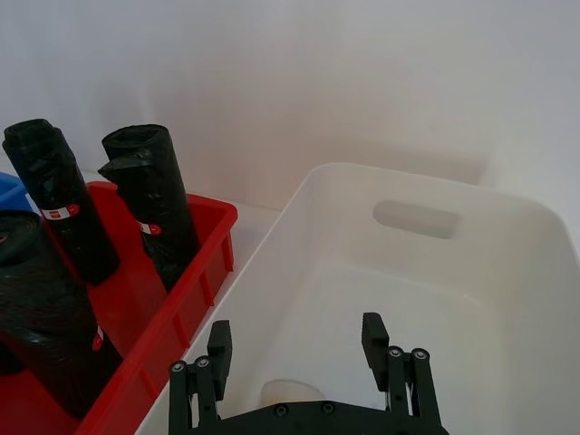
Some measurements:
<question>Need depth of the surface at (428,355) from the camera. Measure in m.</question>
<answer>Looks like 0.142 m.</answer>
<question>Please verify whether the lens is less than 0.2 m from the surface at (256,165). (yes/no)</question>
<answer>no</answer>
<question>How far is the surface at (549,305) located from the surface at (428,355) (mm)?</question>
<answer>Just about 151 mm.</answer>
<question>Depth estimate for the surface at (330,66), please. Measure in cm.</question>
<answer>32.9 cm, roughly.</answer>
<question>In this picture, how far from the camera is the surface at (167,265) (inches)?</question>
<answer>That's 12.3 in.</answer>
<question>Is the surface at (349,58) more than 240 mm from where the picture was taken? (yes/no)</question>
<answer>yes</answer>
